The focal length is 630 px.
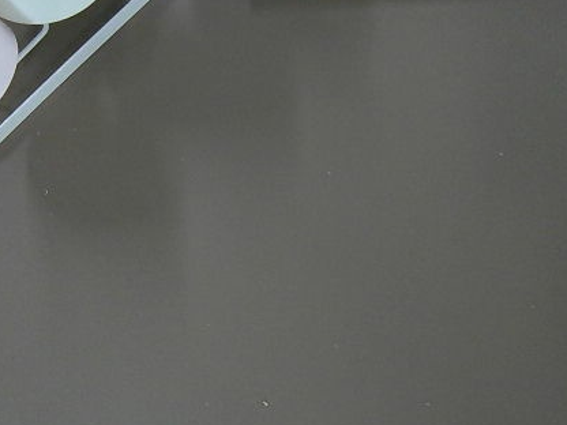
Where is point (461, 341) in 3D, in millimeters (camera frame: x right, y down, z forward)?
(101, 74, 373)

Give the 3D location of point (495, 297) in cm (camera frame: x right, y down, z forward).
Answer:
(12.1, 4.9, 37.5)

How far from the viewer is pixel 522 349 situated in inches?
14.65

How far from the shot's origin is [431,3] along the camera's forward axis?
393mm

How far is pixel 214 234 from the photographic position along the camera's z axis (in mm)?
383

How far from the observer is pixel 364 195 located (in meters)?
0.383

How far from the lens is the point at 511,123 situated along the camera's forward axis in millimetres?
384

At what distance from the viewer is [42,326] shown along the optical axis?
380 mm

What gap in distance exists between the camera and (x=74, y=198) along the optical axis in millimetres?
387

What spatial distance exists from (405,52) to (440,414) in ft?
0.701

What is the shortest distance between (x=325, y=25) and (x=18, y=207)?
8.76 inches

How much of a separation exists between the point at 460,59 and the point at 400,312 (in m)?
0.155

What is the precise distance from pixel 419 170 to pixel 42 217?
0.761ft

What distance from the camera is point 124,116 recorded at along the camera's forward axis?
39.1 centimetres

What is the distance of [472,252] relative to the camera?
0.378m

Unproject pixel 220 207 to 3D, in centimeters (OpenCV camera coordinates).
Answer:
(-3.9, -0.3, 38.4)

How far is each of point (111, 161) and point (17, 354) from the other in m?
0.132

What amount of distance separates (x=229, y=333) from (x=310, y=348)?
48mm
